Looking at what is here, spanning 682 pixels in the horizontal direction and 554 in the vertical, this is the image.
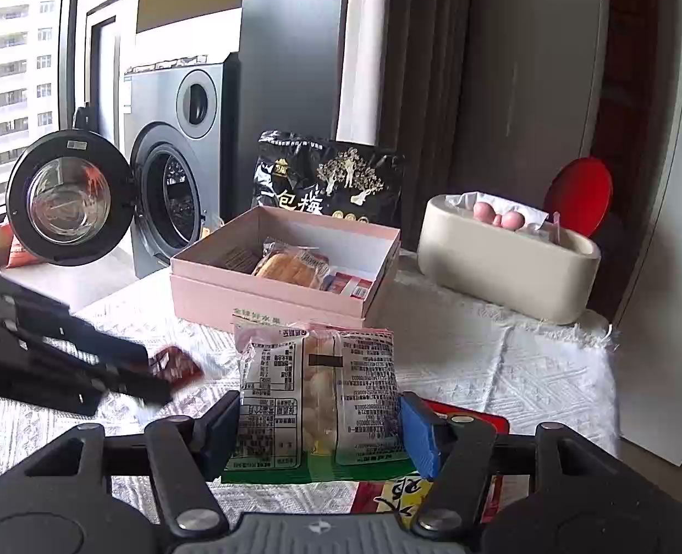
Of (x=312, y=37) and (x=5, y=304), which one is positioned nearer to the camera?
(x=5, y=304)

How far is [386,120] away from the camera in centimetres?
62.4

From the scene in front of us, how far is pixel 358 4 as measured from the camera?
0.554m

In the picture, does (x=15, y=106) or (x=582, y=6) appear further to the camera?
(x=15, y=106)

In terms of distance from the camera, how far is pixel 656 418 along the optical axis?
2.842 ft

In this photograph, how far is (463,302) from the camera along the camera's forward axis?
0.498 metres

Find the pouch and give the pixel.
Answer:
(425, 486)

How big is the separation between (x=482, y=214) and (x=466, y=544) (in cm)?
46.5

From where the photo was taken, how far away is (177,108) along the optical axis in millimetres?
1002

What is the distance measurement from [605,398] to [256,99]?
0.867 meters

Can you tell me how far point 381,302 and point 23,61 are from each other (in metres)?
2.521

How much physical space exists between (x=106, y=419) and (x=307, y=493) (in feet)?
0.545

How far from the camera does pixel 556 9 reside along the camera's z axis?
65.2 centimetres

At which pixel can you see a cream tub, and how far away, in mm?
(507, 266), 472 mm

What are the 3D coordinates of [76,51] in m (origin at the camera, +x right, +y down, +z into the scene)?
(-1.287, -1.154, 1.496)

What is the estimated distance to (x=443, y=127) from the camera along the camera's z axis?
80.3cm

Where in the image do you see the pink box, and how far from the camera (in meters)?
[285,266], 0.408 meters

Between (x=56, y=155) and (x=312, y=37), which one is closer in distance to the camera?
(x=312, y=37)

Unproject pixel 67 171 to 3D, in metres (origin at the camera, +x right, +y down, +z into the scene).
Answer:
(-0.925, -0.377, 1.142)

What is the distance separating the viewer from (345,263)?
0.525m
